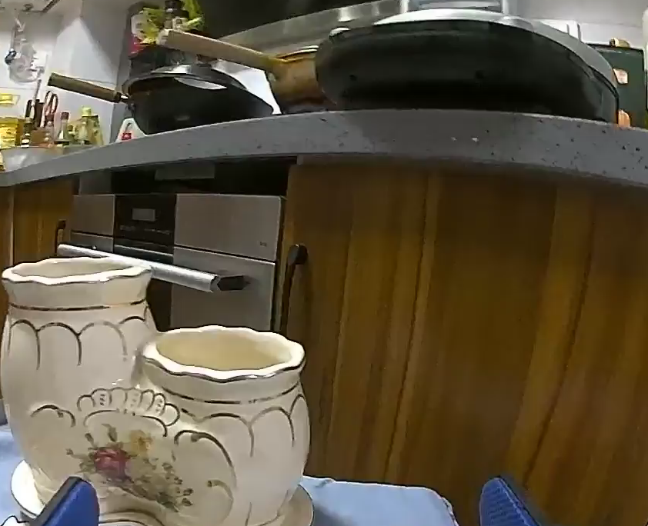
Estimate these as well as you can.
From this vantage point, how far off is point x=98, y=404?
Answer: Point x=98, y=404 sits about 197 millimeters away.
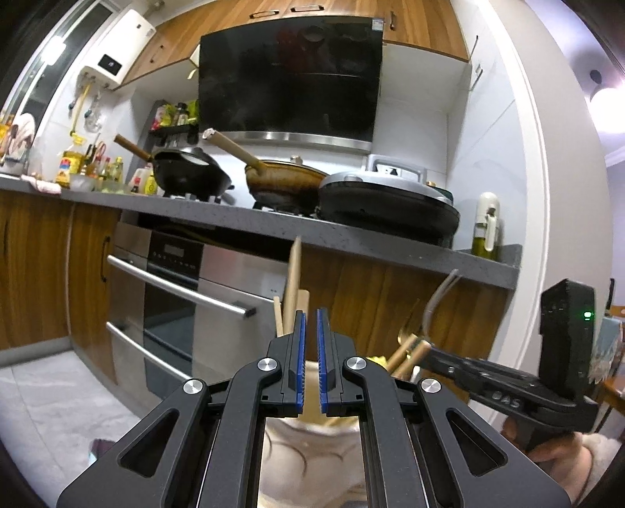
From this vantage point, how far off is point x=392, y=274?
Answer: Point x=392, y=274 sits about 408 millimeters away.
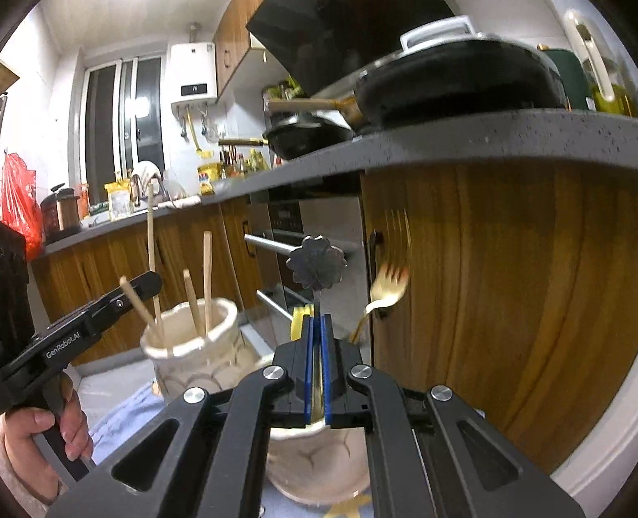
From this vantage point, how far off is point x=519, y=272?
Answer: Point x=519, y=272 sits about 207 millimeters away.
